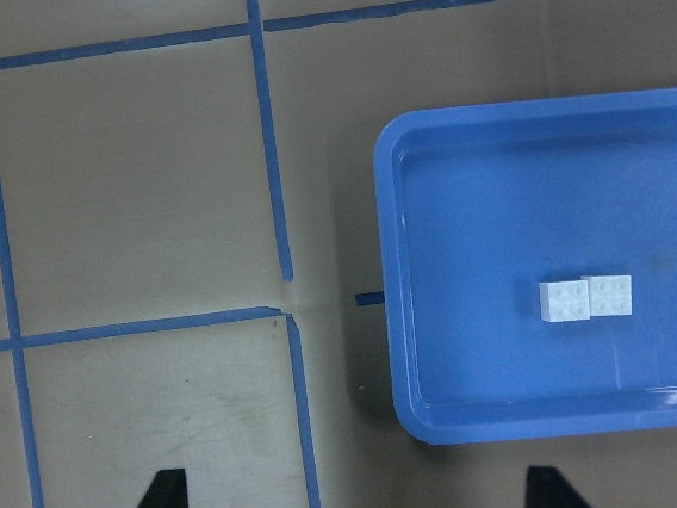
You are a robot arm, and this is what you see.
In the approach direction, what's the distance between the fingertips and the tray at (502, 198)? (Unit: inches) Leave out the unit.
12.3
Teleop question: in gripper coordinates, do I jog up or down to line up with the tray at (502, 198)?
up
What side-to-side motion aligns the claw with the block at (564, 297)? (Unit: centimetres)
18.7 to the right
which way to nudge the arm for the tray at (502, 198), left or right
right
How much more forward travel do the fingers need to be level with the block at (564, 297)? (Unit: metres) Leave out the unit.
0.286
